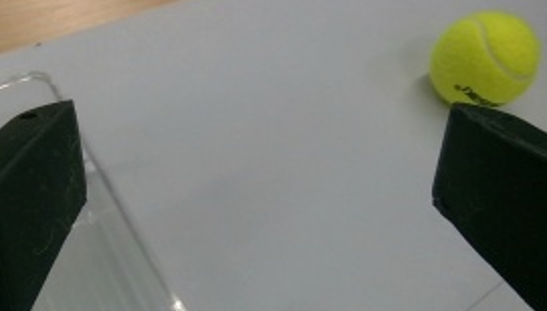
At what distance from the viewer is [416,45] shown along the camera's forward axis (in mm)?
368

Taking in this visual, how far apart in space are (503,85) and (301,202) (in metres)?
0.151

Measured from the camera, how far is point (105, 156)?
252 mm

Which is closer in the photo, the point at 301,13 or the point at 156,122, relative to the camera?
the point at 156,122

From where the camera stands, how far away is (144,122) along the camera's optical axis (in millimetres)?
273

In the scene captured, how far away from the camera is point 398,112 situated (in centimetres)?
31.8

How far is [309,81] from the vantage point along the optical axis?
1.055 ft

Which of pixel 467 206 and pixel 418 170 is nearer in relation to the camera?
pixel 467 206

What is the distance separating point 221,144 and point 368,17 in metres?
0.191

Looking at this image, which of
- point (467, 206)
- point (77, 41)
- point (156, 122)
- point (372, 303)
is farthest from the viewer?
point (77, 41)

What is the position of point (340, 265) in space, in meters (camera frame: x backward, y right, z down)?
(-0.238, 0.035, 0.059)

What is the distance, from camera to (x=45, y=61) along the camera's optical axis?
0.957ft

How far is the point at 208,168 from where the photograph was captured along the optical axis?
260mm

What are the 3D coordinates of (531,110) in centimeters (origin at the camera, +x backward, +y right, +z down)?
(-34.5, 19.1, -3.4)

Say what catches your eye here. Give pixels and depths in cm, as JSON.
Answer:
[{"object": "ball", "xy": [483, 59], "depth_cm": 28.8}]

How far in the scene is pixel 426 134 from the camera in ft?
1.017

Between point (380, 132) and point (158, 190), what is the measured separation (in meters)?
0.153

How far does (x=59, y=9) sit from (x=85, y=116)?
148mm
